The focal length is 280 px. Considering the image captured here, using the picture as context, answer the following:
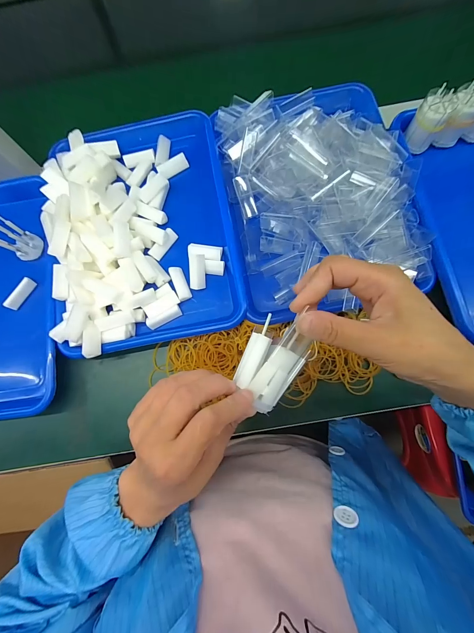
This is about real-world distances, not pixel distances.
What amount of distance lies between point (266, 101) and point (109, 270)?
329 millimetres

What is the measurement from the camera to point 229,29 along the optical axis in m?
0.63

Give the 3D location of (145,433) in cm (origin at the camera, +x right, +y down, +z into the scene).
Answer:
(-6.5, 8.2, 19.4)

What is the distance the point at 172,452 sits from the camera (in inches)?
7.16

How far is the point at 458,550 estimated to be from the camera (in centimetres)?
22.9

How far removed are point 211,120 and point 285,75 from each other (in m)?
0.44

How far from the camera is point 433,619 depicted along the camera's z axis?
173 millimetres

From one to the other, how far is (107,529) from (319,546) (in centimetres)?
17.5

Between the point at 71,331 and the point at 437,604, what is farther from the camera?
the point at 71,331

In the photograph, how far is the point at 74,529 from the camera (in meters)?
0.23

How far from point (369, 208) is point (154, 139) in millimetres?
332

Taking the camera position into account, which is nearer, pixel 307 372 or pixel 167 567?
pixel 167 567

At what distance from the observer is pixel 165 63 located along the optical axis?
2.051 ft

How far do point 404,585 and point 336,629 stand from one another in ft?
0.18

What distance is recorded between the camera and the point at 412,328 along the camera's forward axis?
17.6 cm

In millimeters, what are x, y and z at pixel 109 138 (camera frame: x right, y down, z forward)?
(-186, -261, 404)

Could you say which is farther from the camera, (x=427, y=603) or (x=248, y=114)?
(x=248, y=114)

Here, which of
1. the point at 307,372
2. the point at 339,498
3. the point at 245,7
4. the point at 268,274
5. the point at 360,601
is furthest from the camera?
the point at 245,7

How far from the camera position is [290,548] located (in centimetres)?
22.1

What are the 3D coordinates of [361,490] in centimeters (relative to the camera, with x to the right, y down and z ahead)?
(12.7, 17.7, 28.1)

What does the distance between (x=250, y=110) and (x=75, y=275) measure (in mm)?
334

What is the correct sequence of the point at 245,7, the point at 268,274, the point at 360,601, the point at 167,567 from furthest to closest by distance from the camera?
the point at 245,7, the point at 268,274, the point at 167,567, the point at 360,601

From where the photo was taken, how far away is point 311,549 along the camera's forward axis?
21.8cm
